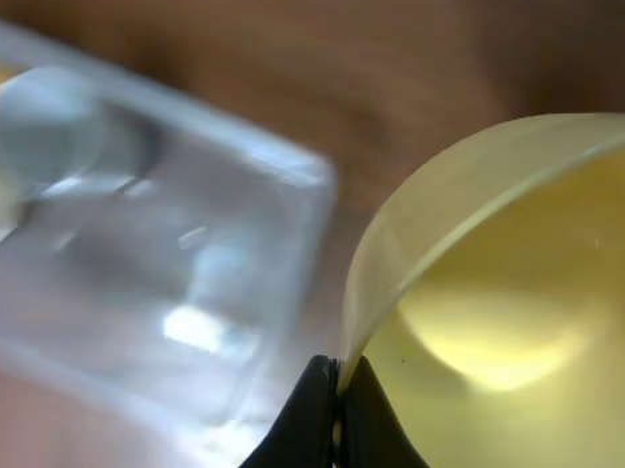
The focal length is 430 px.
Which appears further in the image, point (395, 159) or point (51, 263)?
point (51, 263)

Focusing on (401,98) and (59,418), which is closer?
(401,98)

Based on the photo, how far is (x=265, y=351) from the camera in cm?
36.4

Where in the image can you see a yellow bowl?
(552, 287)

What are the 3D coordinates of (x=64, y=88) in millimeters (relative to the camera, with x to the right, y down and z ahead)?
(-156, -92, 279)

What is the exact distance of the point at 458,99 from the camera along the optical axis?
1.103 feet

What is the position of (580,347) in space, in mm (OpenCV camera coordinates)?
(90, 38, 141)

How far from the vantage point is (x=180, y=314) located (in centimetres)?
36.8

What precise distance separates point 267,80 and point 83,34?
0.516ft

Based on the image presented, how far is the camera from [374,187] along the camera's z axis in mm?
347

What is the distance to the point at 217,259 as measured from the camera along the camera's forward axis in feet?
1.187

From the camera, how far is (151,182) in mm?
363

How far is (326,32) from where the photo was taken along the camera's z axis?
1.122 ft

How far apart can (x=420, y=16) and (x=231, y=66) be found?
154 millimetres

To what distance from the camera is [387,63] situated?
33.9 cm

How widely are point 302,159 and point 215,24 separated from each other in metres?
0.129

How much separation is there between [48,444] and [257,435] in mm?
185

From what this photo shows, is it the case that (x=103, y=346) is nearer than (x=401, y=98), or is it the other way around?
(x=401, y=98)
